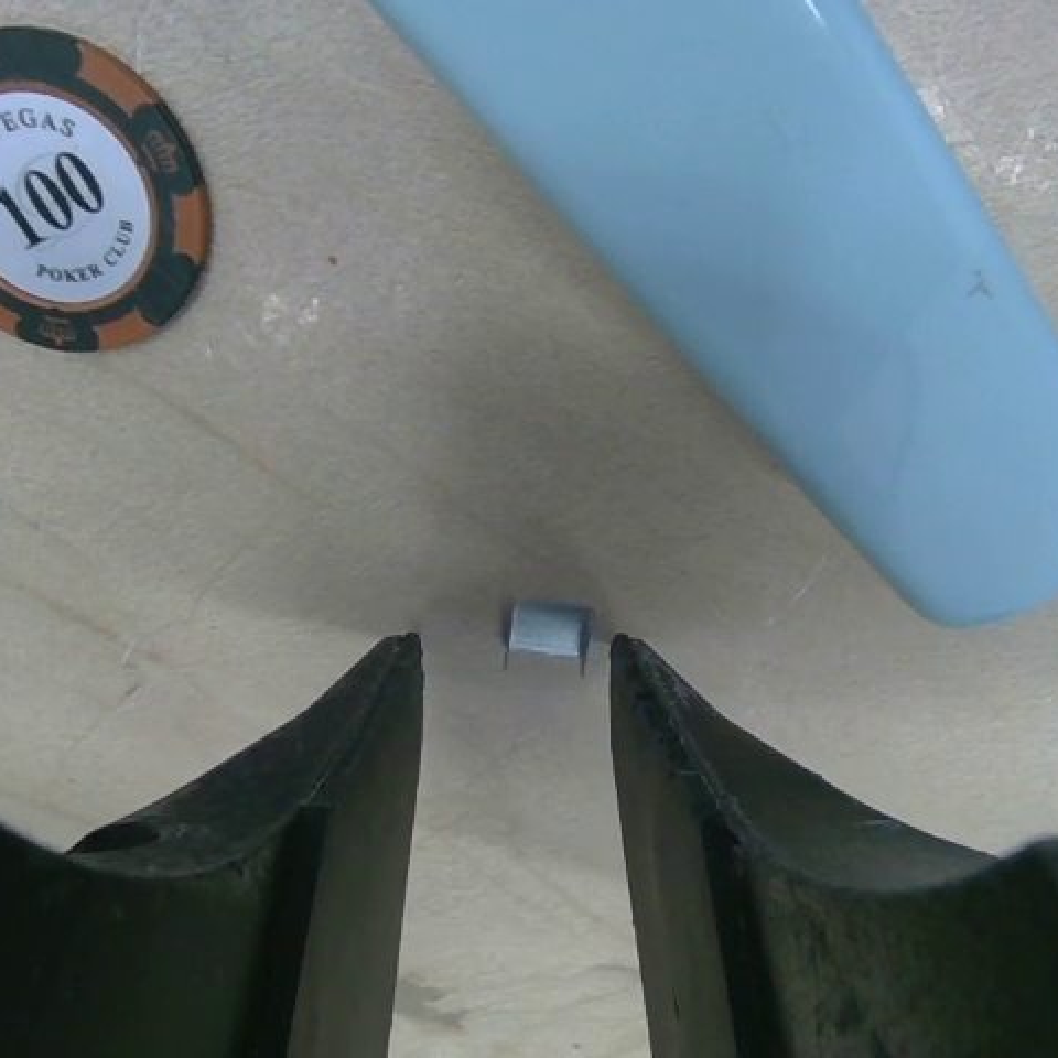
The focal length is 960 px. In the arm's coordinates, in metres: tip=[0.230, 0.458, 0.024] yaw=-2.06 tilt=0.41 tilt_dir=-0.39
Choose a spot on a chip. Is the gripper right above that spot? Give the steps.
Chip: at (47, 181)
Where the gripper would land: (514, 669)
Error right in the image: about -0.059 m
Error up in the image: about 0.076 m
Image right, in the arm's axes = (cos(yaw), sin(yaw)) = (cos(-2.06), sin(-2.06)) = (-0.470, -0.883)
Image up, in the arm's axes = (-sin(yaw), cos(yaw)) = (0.883, -0.470)
Move = error right * image right + error up * image up = -0.059 * (-0.470, -0.883) + 0.076 * (0.883, -0.470) = (0.095, 0.016) m
Target = tip + move = (0.230, 0.458) + (0.095, 0.016) = (0.325, 0.474) m
Length of the move = sqrt(0.095^2 + 0.016^2) = 0.096 m
Lined up (within 0.02 m)? 0.096 >= 0.02, so no
